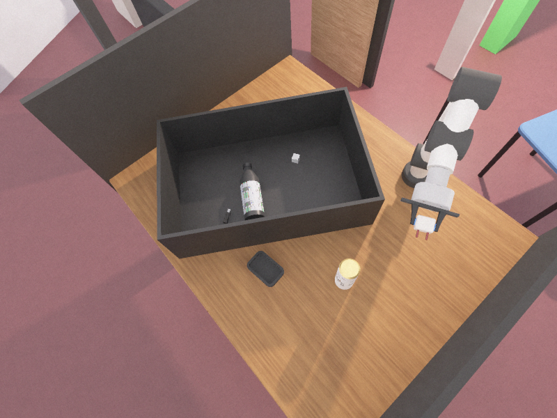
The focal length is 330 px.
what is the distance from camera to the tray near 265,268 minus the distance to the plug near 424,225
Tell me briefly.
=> About 30.4 centimeters further away.
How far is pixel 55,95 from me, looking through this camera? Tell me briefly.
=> Its depth is about 84.4 centimeters.
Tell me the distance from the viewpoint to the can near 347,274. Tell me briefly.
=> Roughly 82.3 centimeters from the viewpoint.
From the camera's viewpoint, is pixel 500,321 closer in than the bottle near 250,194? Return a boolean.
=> true
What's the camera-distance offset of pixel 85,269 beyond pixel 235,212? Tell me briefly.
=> Close to 92.3 centimeters.
